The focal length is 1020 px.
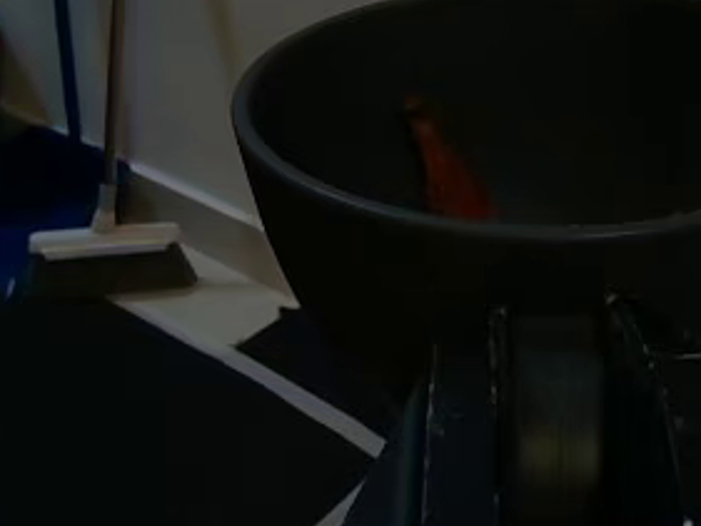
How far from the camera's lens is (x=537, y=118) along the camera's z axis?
20.0 cm

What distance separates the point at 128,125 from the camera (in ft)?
4.789

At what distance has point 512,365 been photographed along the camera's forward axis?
9.1 cm

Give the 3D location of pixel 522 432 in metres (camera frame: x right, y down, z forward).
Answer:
(0.015, 0.015, 0.089)

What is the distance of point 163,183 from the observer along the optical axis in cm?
144.9

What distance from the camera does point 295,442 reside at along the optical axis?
1150 millimetres

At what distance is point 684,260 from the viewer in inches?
4.12

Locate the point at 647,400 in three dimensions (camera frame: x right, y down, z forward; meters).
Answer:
(0.024, 0.011, 0.081)

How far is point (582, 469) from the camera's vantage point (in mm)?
89

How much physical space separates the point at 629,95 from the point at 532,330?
111 mm

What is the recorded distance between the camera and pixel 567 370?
92 millimetres

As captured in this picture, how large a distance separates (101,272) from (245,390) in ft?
0.920

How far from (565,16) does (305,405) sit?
1031 millimetres

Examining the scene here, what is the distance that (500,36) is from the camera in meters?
0.201

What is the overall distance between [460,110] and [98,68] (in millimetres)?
1318

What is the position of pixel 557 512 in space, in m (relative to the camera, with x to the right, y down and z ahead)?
(0.018, 0.022, 0.089)
